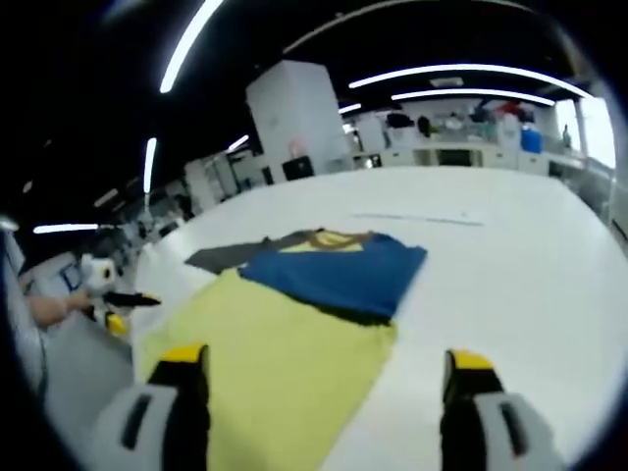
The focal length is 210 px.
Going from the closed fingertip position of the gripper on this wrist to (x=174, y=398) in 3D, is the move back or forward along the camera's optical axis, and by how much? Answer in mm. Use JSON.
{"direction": "back", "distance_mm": 79}

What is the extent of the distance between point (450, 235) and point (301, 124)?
9.160 feet

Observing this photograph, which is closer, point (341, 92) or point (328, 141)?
point (328, 141)

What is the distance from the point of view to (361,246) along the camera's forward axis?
340 millimetres

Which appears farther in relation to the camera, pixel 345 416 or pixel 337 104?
pixel 337 104

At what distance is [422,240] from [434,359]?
0.218m

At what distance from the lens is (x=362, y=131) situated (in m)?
2.145

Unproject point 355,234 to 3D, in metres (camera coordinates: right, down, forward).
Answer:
(0.064, -0.038, 0.399)

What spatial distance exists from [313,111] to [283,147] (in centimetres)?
72.9

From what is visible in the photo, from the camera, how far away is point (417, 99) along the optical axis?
442.4 cm

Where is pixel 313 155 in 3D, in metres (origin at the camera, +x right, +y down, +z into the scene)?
(-0.130, -1.371, 2.648)

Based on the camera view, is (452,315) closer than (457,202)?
Yes

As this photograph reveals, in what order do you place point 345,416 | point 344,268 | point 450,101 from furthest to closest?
point 450,101
point 344,268
point 345,416

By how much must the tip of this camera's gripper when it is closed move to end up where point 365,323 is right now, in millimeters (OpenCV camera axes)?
(34, 18, 77)

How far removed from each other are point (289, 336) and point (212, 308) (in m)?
0.166

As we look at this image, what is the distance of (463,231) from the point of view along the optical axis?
0.305 metres

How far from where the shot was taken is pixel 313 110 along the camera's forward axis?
250.8cm

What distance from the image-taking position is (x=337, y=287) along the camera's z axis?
26.4cm

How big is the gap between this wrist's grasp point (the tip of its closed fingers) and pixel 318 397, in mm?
71

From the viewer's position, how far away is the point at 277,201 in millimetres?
912

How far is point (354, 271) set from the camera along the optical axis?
284mm

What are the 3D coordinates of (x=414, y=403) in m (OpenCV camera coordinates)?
(0.072, 0.118, 0.118)

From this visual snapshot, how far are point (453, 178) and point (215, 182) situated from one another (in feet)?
19.874

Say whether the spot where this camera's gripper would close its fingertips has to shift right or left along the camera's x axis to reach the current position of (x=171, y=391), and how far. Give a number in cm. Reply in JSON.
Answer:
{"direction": "left", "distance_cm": 7.3}

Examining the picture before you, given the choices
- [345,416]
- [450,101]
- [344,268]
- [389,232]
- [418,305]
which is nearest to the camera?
[345,416]

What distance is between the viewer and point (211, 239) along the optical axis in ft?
2.258

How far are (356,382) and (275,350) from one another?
96mm
